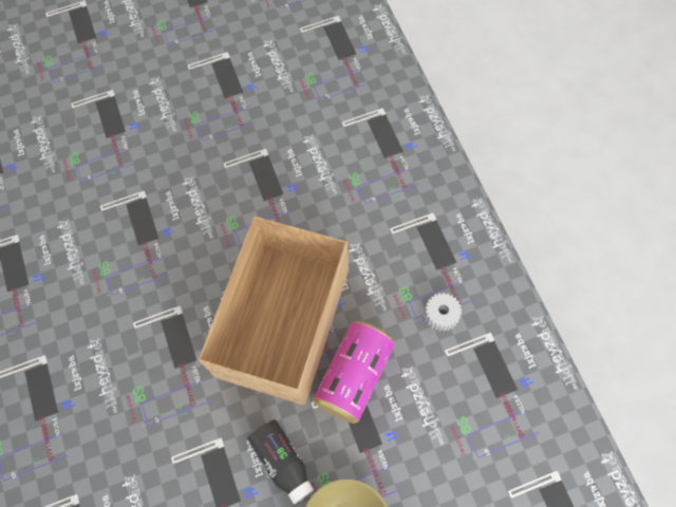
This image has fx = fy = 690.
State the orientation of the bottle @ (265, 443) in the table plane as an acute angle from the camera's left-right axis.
56°
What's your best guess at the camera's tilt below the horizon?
69°
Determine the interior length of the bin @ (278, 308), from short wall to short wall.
7.9 in
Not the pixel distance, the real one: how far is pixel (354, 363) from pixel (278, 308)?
6.2 in
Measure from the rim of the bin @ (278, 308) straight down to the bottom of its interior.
4.3 in
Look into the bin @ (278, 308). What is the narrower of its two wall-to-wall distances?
5.0 in
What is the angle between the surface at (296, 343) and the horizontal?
0°
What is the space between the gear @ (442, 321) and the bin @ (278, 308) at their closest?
4.8 in
